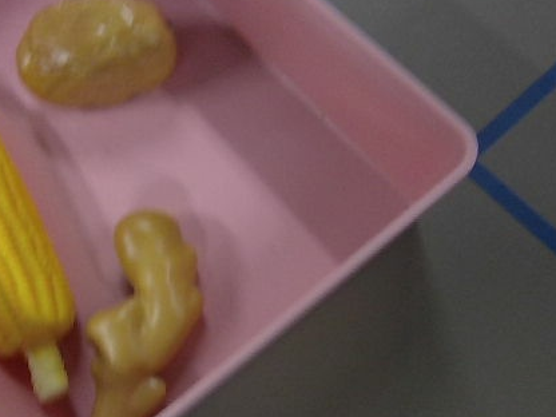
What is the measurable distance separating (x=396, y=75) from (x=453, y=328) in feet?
0.445

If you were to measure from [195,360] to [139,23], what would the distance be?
18.9 centimetres

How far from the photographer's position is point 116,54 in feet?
1.148

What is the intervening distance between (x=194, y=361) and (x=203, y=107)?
146mm

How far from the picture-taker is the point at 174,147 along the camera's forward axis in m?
0.361

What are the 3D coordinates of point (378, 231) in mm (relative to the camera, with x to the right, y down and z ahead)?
(54, 13, 335)

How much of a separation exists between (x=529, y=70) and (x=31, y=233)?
0.285m

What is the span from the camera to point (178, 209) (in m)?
0.351

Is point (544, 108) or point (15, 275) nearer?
point (15, 275)

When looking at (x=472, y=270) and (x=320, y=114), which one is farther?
(x=320, y=114)

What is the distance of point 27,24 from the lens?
391 mm

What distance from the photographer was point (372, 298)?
0.328 metres

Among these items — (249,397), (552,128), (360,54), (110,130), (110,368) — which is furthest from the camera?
(110,130)

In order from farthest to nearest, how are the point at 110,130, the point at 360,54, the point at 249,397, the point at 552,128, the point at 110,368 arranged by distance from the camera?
the point at 110,130 > the point at 552,128 > the point at 249,397 > the point at 110,368 > the point at 360,54

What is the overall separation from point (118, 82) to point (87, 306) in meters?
0.130

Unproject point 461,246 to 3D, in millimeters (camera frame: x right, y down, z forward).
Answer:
(96, 20, 332)

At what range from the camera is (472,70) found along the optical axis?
0.358 m

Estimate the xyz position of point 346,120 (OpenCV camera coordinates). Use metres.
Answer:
(0.037, -0.047, 0.339)

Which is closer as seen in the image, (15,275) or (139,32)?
(15,275)

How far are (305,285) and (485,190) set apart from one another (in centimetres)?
10.8

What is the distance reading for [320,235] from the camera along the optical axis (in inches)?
13.33

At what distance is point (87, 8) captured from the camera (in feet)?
1.159

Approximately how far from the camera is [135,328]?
0.305 meters
